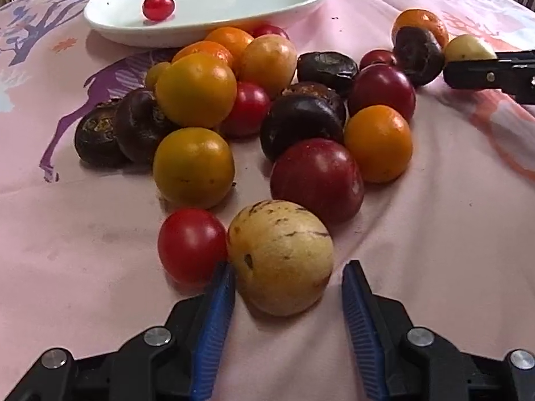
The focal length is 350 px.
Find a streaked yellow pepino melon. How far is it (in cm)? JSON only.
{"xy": [280, 257], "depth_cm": 10.7}
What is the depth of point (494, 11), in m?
0.360
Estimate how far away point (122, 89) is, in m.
0.236
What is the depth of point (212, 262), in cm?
12.5
